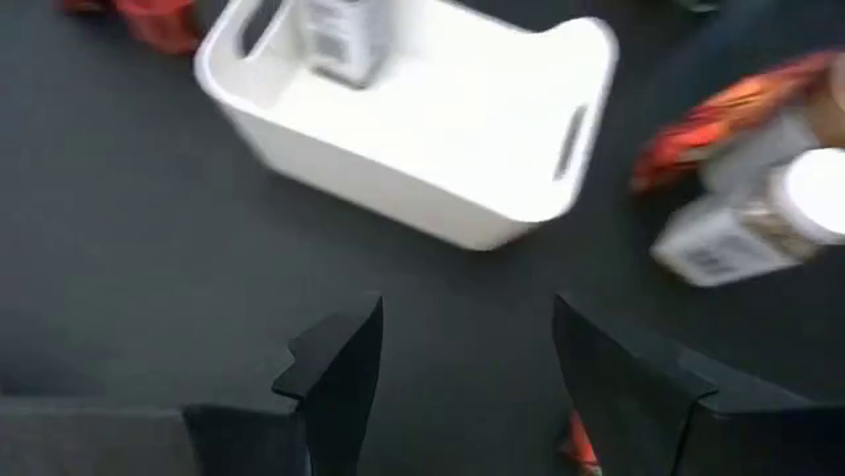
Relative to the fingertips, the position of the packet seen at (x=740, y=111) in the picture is higher.
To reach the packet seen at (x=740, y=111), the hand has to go right.
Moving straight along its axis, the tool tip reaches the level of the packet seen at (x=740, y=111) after 0.151 m.
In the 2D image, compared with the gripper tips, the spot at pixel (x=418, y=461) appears lower.
